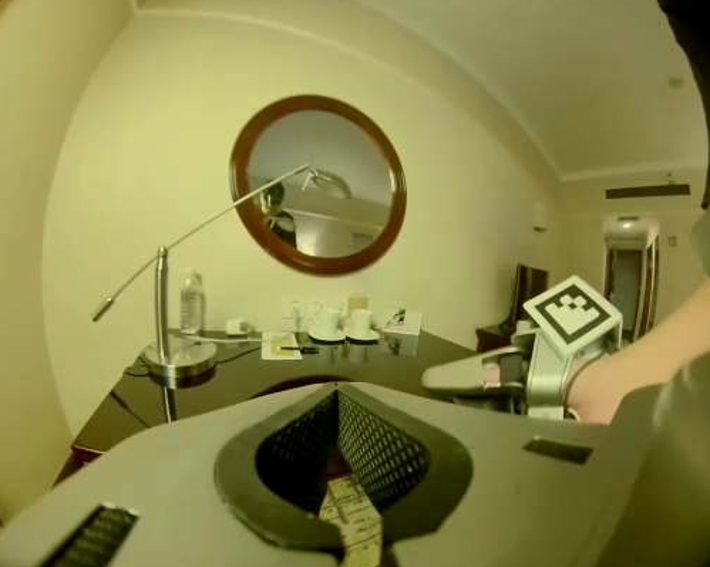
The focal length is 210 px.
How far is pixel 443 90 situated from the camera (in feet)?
3.693

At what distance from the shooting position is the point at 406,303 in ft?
3.619

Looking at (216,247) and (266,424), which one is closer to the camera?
(266,424)

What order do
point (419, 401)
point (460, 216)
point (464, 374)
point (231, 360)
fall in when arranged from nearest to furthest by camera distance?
point (419, 401), point (464, 374), point (231, 360), point (460, 216)

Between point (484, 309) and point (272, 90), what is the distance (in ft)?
5.995

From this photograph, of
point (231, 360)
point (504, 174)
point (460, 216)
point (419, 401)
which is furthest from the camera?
point (504, 174)

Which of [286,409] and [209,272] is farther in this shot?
[209,272]

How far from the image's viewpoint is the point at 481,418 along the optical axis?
72 millimetres

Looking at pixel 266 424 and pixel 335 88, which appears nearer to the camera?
pixel 266 424

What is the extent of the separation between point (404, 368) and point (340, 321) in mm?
378

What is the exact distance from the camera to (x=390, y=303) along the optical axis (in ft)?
3.463

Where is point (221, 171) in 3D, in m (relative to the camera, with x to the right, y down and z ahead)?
(-0.480, -0.411, 0.636)

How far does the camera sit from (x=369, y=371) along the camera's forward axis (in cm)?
58.6

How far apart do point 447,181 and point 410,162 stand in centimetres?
30.2

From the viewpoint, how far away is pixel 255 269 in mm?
742

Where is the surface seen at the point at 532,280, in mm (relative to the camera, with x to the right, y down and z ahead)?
(1452, -12, 1515)

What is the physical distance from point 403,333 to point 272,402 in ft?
3.126

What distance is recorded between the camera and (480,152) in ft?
4.403

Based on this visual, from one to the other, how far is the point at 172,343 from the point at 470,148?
74.60 inches

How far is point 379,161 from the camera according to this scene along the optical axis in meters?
0.946

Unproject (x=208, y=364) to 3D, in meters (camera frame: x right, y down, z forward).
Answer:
(-0.351, 0.202, 0.437)

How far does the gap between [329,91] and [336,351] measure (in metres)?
1.122

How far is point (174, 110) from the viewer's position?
501 millimetres
